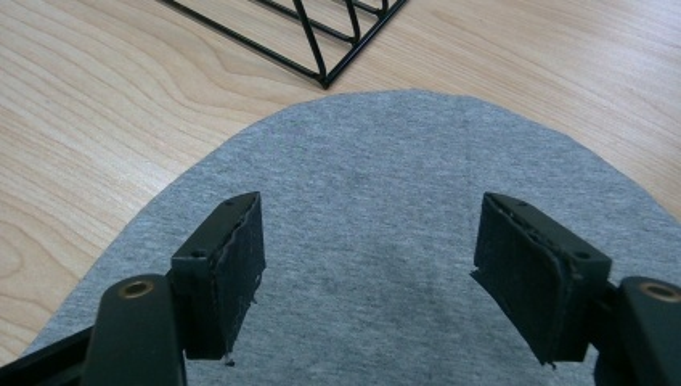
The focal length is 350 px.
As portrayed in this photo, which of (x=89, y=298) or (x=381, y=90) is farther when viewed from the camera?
(x=381, y=90)

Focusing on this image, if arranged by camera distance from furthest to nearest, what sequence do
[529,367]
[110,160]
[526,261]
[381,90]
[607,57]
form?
[607,57], [381,90], [110,160], [529,367], [526,261]

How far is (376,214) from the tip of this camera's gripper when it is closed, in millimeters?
29

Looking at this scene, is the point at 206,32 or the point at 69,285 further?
the point at 206,32

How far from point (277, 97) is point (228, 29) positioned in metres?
0.053

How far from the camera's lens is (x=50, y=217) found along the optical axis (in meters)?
0.134

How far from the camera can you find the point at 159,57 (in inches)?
6.94

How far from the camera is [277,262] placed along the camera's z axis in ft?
0.421

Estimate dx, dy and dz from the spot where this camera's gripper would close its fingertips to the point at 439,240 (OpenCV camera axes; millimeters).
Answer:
(31, 10, 25)

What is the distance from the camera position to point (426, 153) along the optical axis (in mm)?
155

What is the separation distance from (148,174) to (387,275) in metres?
0.106

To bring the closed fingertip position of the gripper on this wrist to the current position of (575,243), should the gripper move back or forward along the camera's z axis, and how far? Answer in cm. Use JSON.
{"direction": "back", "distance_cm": 4.1}

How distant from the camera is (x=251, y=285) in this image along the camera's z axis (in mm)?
88

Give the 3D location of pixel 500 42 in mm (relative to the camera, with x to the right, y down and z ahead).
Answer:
(94, -88, 201)

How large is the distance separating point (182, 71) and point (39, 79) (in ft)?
0.213

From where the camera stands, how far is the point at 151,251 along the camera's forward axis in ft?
0.404

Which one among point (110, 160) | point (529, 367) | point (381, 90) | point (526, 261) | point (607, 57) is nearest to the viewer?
point (526, 261)

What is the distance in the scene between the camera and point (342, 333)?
119mm

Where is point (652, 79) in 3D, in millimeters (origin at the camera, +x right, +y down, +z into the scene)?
(178, -65, 196)

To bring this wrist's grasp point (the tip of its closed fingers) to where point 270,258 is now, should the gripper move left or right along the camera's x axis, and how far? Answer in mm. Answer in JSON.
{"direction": "left", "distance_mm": 34}

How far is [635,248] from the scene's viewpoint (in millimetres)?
137

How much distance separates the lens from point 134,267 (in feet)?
0.384

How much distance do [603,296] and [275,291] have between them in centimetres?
9.4

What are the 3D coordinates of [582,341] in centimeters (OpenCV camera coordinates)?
(4.9, 3.0, 7.0)

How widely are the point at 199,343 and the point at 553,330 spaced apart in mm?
71

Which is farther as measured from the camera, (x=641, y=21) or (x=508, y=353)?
(x=641, y=21)
